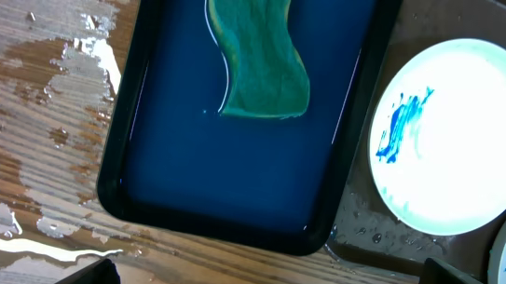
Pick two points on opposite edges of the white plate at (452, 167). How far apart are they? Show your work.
True span ~ 18.7 cm
Opposite edges: (416, 229), (493, 44)
Span in the image = sqrt((493 - 416)**2 + (229 - 44)**2) = 200 px
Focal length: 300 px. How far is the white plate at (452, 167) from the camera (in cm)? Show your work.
Distance = focal length * true span / span in the image = 300 * 18.7 / 200 = 28.1 cm
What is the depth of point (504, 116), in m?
0.30
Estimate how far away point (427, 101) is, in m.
0.29
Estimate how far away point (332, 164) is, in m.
0.28
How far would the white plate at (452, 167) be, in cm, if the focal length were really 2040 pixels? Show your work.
Distance = focal length * true span / span in the image = 2040 * 18.7 / 200 = 190.7 cm
